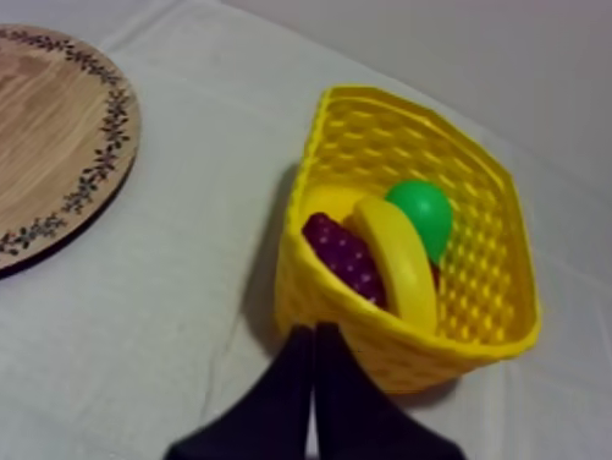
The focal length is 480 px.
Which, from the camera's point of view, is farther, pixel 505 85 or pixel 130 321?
pixel 505 85

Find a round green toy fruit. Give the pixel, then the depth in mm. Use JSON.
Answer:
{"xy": [420, 212], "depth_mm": 381}

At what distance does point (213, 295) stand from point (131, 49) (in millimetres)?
302

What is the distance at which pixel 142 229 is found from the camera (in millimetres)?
336

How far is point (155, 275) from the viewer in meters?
0.32

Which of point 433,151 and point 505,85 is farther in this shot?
point 505,85

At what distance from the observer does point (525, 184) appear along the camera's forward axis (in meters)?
0.60

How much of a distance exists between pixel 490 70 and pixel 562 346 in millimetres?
385

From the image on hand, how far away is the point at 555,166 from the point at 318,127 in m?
0.54

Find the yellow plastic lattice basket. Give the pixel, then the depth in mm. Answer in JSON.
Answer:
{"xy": [464, 350], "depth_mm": 239}

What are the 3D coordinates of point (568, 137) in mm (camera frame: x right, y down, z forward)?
(399, -142, 635)

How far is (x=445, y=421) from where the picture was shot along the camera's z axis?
32.7 centimetres

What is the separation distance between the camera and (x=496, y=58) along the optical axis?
0.58 metres

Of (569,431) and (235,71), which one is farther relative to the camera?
(235,71)

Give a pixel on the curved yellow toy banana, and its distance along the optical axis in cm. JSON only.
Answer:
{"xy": [398, 263], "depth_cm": 32.3}

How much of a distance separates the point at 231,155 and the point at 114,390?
0.764ft

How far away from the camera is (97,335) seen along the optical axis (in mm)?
274

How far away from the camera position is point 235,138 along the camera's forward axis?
1.422 feet

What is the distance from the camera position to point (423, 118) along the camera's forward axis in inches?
15.24

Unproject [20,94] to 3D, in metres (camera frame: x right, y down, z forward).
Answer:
(-0.261, -0.122, 0.362)
